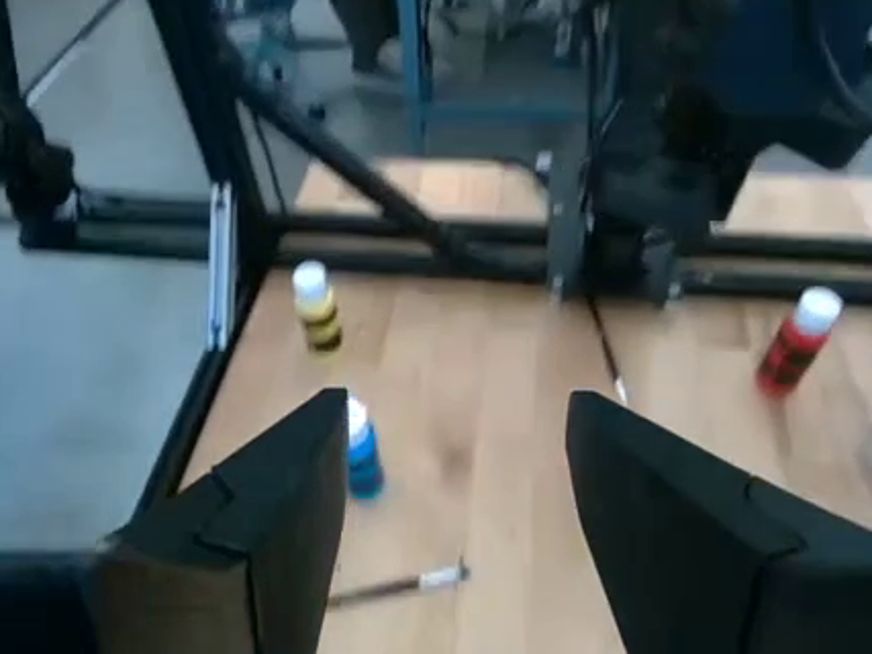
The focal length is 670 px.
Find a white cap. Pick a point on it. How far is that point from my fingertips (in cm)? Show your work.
Where the fingertips would meet: pixel (467, 419), depth ≈ 10.9 cm
White cap: pixel (817, 311), depth ≈ 48.8 cm
Ahead = object depth - fingertip depth = 48.8 - 10.9 = 37.9 cm
Right of the fingertips ≈ 29.7 cm
Down from the fingertips ≈ -1.5 cm
Straight-line distance = √(ahead² + right² + down²) = √(37.9² + 29.7² + (-1.5)²) = 48.2 cm
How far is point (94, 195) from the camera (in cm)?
77.0
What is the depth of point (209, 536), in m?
0.06
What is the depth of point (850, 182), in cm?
72.2
